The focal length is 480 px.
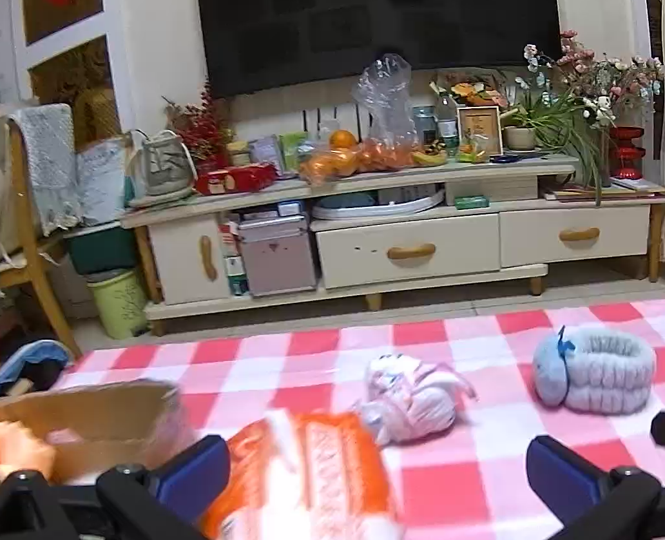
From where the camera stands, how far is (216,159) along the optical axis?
1.520 meters

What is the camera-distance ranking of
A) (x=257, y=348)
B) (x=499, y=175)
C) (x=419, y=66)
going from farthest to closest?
(x=419, y=66), (x=499, y=175), (x=257, y=348)

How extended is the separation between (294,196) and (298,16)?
0.607 metres

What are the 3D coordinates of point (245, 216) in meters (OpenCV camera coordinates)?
(-0.258, -0.159, 1.403)

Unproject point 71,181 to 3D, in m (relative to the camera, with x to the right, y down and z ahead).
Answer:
(-0.906, -0.328, 1.479)

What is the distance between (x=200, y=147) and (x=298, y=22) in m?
0.512

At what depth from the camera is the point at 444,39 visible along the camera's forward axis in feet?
4.517

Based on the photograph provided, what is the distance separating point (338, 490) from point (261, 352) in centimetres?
28.2

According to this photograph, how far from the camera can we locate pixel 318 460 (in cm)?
22.1

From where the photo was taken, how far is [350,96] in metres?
1.525

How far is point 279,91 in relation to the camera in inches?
60.11

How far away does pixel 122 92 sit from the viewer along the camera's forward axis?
1.545 metres

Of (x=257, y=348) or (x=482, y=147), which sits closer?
(x=257, y=348)

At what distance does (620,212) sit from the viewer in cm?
127.6

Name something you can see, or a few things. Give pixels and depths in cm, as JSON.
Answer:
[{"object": "box", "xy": [86, 424], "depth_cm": 26.5}, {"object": "orange-and-white packet", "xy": [305, 488], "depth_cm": 20.4}]

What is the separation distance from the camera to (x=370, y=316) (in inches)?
55.92

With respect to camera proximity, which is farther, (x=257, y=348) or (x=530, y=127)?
(x=530, y=127)

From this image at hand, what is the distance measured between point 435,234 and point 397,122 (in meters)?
0.341
